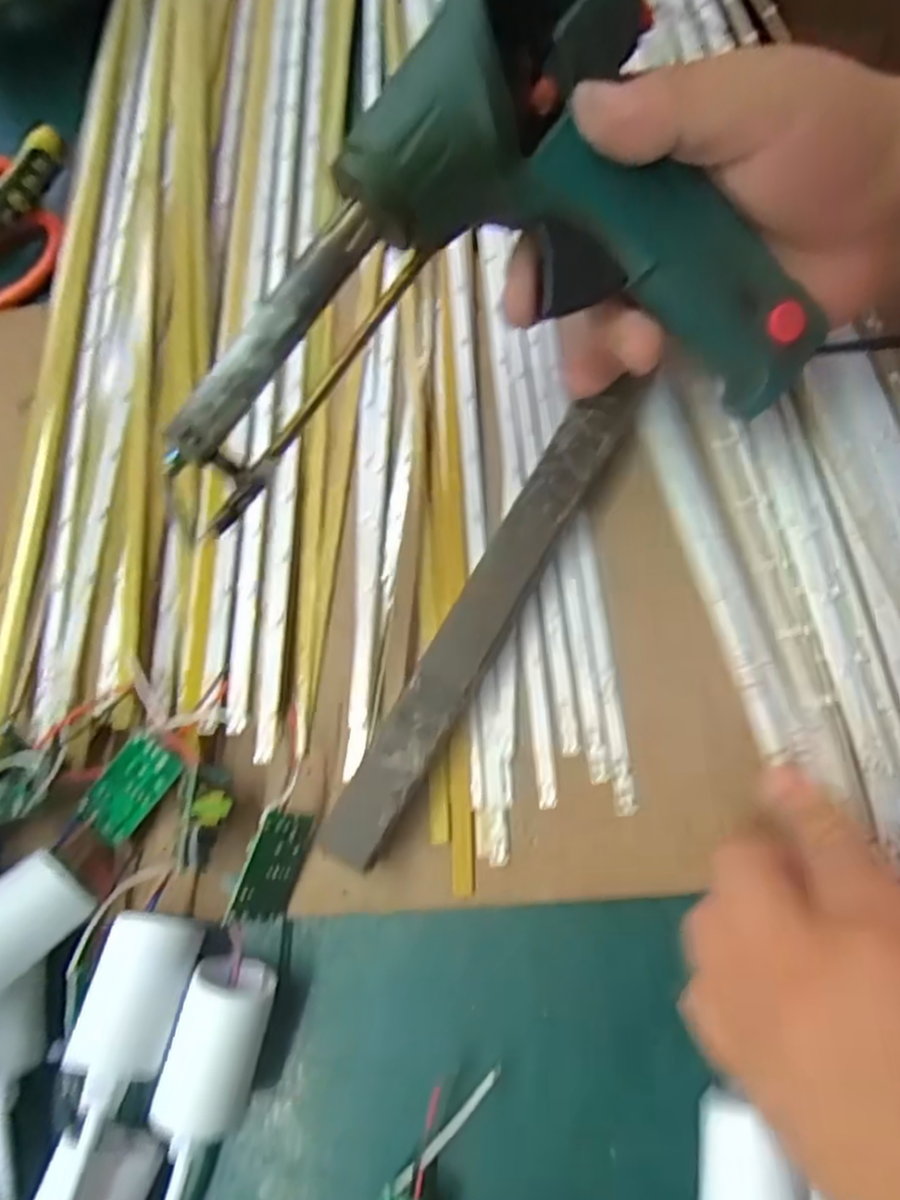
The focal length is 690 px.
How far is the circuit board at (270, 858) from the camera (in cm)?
23.3
